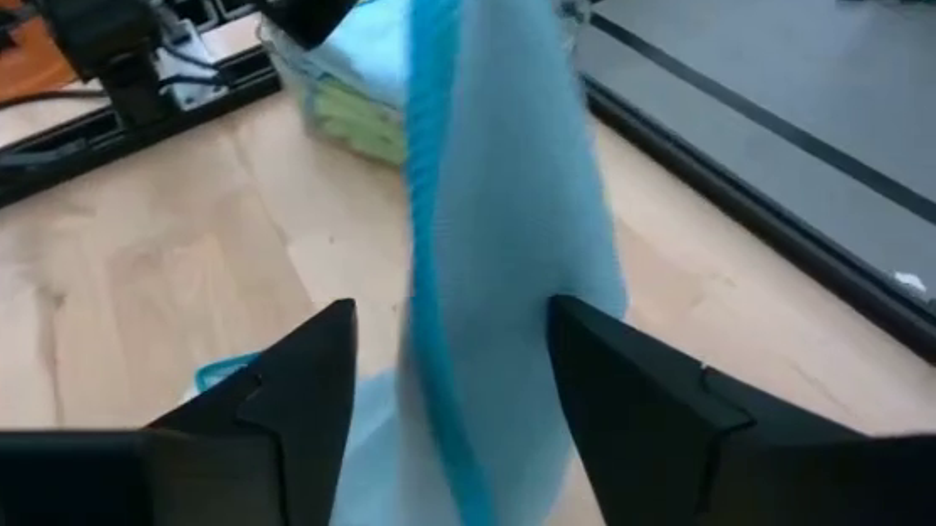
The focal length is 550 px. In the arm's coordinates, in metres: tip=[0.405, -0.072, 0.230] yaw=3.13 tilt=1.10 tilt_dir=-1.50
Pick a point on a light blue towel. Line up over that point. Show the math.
Light blue towel: pixel (457, 457)
Spot straight below the gripper: (452, 320)
Error right in the image ~ -0.002 m
Error up in the image ~ -0.018 m
Image right, in the arm's axes = (cos(yaw), sin(yaw)) = (cos(3.13), sin(3.13)) = (-1.000, 0.012)
Image up, in the arm's axes = (-sin(yaw), cos(yaw)) = (-0.012, -1.000)
Move = error right * image right + error up * image up = -0.002 * (-1.000, 0.012) + (-0.018) * (-0.012, -1.000) = (0.002, 0.018) m
Target = tip + move = (0.405, -0.072) + (0.002, 0.018) = (0.407, -0.054) m
Length of the move = sqrt(0.002**2 + 0.018**2) = 0.018 m
Lined up to begin with (within 0.02 m)? 0.018 < 0.02, so yes
